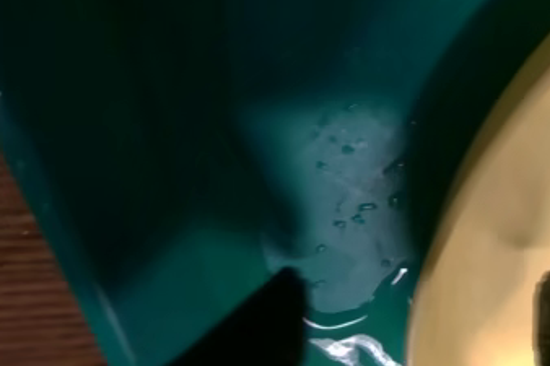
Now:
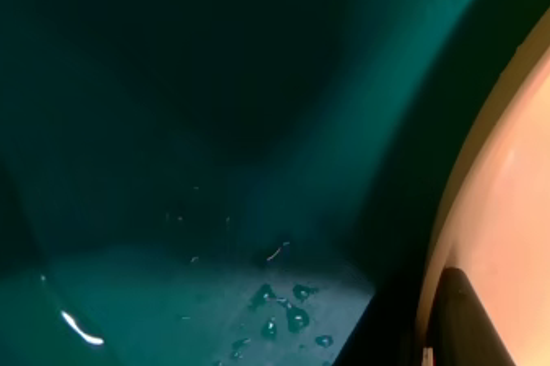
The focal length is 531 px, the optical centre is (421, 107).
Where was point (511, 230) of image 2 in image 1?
out of view
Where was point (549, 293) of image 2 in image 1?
out of view
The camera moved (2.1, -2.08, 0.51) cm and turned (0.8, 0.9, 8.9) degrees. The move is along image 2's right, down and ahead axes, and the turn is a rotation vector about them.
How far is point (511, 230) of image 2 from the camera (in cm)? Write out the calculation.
In image 1: out of view, so can't triangulate
Depth by eye ~ 9.4 cm
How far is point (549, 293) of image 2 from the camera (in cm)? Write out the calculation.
In image 1: out of view, so can't triangulate
Depth by eye ~ 10.3 cm
